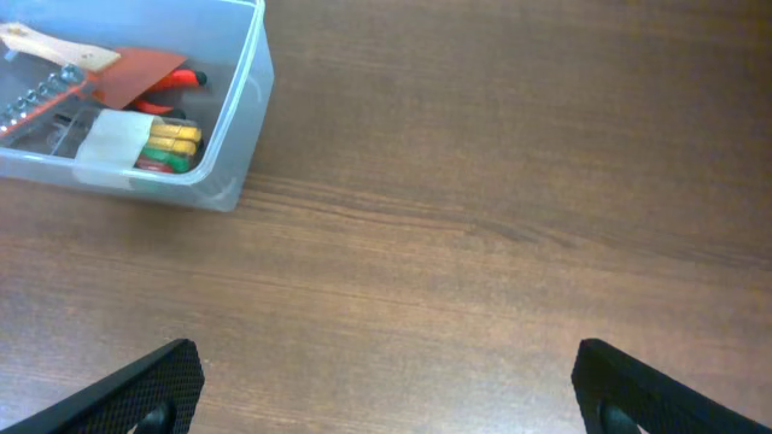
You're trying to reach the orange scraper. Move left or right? Going by the photo, left.
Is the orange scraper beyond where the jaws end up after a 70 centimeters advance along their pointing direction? No
